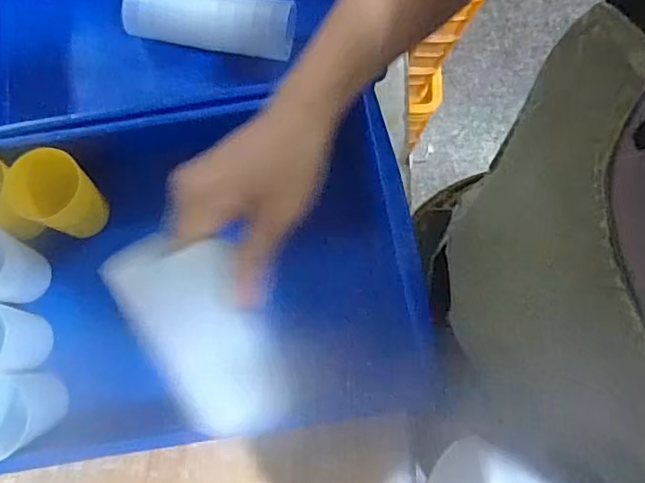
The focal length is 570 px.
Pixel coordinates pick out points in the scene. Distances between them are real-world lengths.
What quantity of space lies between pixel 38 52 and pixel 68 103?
0.215 feet

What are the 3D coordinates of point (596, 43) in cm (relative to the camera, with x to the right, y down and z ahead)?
(10.9, -8.1, 23.2)

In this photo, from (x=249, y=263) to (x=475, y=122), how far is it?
119.9 cm

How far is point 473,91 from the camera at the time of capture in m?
1.417

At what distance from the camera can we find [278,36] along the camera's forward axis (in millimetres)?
578

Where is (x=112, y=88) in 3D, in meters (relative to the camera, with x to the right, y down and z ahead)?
(-0.227, -0.167, 0.586)

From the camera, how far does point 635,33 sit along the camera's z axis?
0.714 ft

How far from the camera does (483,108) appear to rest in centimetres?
140.7

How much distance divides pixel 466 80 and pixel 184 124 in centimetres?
108.6

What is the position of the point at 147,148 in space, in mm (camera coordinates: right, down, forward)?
(-161, -87, 505)

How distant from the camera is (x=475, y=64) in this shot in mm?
1420

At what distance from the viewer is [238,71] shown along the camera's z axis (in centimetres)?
58.9

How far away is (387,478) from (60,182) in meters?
0.386

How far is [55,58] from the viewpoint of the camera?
571 millimetres

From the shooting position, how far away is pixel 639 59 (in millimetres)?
220

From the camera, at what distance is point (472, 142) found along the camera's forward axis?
4.553ft

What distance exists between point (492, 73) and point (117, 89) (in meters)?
1.080

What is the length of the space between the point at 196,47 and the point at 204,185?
35.3 cm
